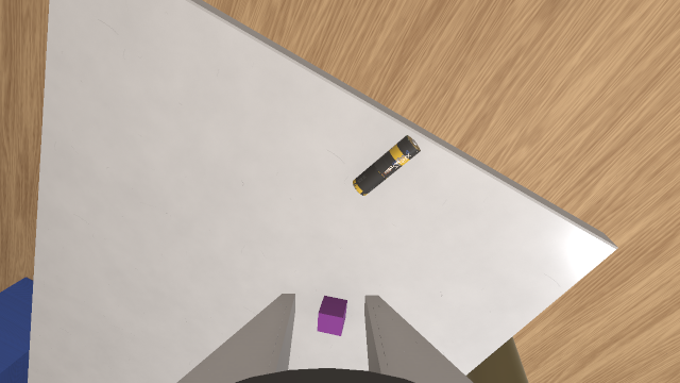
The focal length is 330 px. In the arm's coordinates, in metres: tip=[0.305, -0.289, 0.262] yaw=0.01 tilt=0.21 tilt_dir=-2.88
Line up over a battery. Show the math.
Battery: pixel (386, 165)
Spot straight below the gripper: (381, 137)
Gap right in the picture: about 0.007 m
Gap up in the picture: about -0.020 m
Picture right, in the arm's axes = (cos(yaw), sin(yaw)) = (cos(0.01), sin(0.01)) = (1.000, 0.010)
Picture up, in the arm's axes = (-sin(yaw), cos(yaw)) = (-0.010, 1.000)
Move = gap right * picture right + gap up * picture up = 0.007 * (1.000, 0.010) + (-0.020) * (-0.010, 1.000) = (0.007, -0.020) m
New position = tip + move = (0.305, -0.289) + (0.007, -0.020) = (0.312, -0.309) m
Length of the move = sqrt(0.007^2 + (-0.020)^2) = 0.021 m
Lined up already (within 0.02 m)? 0.021 >= 0.02, so no
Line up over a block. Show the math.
Block: pixel (332, 315)
Spot straight below the gripper: (381, 137)
Gap right in the picture: about -0.036 m
Gap up in the picture: about -0.193 m
Picture right, in the arm's axes = (cos(yaw), sin(yaw)) = (cos(0.01), sin(0.01)) = (1.000, 0.010)
Picture up, in the arm's axes = (-sin(yaw), cos(yaw)) = (-0.010, 1.000)
Move = gap right * picture right + gap up * picture up = -0.036 * (1.000, 0.010) + (-0.193) * (-0.010, 1.000) = (-0.034, -0.193) m
New position = tip + move = (0.305, -0.289) + (-0.034, -0.193) = (0.271, -0.482) m
Length of the move = sqrt((-0.034)^2 + (-0.193)^2) = 0.196 m
Lined up already (within 0.02 m)? 0.196 >= 0.02, so no
